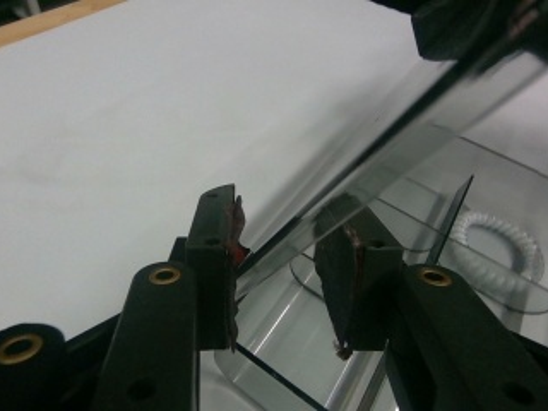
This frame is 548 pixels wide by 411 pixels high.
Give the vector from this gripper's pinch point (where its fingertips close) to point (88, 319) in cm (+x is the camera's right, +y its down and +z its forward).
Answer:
(-8.9, 4.7, 5.6)

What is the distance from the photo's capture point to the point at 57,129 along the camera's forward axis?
248 mm

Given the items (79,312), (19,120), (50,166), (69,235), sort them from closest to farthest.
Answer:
(79,312) → (69,235) → (50,166) → (19,120)

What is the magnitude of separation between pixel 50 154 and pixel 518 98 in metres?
0.40

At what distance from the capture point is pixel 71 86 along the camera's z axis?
28.1 centimetres

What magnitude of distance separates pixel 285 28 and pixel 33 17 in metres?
0.26

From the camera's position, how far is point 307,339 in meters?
0.18

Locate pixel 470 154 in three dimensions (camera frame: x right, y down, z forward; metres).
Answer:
(0.148, -0.039, 0.295)

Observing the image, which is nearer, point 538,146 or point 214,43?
point 538,146

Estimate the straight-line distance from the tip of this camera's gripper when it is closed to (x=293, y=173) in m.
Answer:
0.14

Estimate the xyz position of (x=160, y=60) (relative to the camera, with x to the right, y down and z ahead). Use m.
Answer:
(-0.101, -0.128, 0.321)

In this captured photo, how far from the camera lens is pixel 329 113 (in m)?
0.30

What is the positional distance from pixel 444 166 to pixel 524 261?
8.3 centimetres

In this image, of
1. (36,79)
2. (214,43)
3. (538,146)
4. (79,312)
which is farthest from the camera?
(214,43)

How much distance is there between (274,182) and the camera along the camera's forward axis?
246mm

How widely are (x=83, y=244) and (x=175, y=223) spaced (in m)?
0.05

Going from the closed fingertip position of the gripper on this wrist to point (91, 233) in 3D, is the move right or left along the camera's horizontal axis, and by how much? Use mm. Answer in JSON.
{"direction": "left", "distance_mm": 102}

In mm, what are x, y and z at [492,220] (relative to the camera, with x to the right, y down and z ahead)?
(137, 9, 245)

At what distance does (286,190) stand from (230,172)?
0.129 ft

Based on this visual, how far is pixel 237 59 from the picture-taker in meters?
0.34

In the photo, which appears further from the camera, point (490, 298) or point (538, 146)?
point (538, 146)

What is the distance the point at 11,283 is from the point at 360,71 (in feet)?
1.06

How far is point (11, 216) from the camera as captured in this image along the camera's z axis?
198 millimetres

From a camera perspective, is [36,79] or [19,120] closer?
[19,120]

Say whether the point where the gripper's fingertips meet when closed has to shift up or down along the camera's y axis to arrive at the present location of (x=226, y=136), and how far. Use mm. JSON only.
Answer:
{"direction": "up", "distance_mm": 58}

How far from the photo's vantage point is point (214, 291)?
0.07 meters

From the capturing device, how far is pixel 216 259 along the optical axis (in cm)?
7.4
